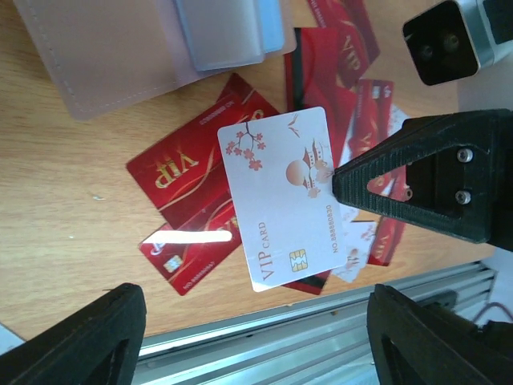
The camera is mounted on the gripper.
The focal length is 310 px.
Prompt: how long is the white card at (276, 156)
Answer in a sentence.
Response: At full length, the white card at (276, 156) measures close to 8.3 cm.

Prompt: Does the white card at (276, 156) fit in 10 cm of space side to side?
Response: Yes

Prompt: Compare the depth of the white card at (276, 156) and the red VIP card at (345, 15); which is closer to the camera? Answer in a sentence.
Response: Between the white card at (276, 156) and the red VIP card at (345, 15), the one more in the foreground is the white card.

